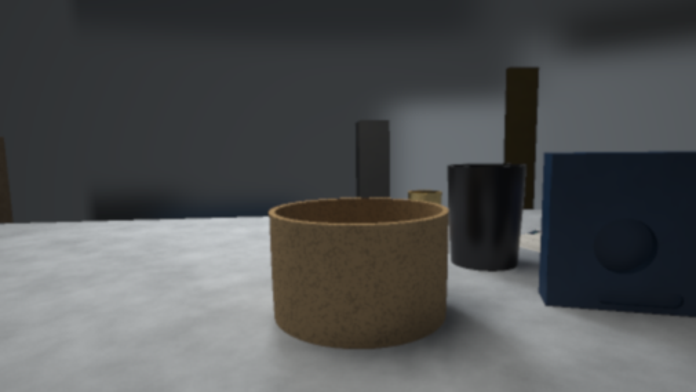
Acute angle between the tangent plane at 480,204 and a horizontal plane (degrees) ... 88
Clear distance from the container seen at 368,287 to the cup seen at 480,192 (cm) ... 8
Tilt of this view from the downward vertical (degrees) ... 83
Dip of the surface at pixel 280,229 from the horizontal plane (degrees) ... 90
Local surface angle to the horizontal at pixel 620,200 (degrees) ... 90
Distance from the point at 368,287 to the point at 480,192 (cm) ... 20
